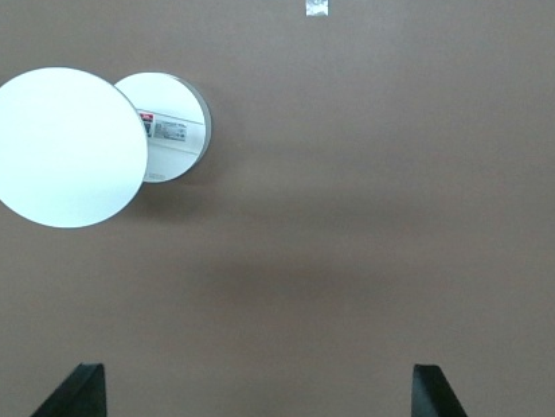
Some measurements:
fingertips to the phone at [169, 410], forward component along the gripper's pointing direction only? Phone not visible.
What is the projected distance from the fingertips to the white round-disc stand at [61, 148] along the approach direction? 21.6 cm.
